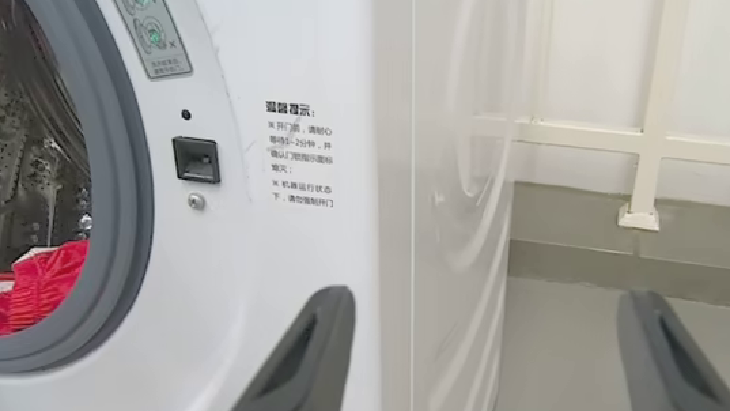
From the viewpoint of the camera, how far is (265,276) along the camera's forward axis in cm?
33.4

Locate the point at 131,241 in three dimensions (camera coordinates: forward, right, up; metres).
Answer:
(0.380, -0.125, -0.020)

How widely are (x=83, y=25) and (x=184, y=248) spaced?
117mm

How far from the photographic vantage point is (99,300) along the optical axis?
40.6 cm

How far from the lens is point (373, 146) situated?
29.1 centimetres

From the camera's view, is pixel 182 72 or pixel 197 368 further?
pixel 197 368

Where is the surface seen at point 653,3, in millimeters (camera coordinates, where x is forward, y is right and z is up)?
(1169, 520, 368)

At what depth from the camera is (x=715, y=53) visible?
118.5 centimetres

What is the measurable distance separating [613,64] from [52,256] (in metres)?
1.048

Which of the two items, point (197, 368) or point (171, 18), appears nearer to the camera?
point (171, 18)

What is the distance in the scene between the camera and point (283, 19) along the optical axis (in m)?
0.282

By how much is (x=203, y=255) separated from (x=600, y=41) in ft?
3.478

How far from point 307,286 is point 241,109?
8.8cm

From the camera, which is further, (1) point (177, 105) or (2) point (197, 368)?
(2) point (197, 368)

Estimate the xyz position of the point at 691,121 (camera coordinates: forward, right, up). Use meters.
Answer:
(1.236, 0.634, 0.166)

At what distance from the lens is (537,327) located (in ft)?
3.392

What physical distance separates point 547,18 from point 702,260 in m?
0.517

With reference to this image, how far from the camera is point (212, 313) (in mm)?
380

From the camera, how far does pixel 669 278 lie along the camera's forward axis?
109.1 cm

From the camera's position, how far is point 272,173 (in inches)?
12.21

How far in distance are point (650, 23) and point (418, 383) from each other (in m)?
1.016
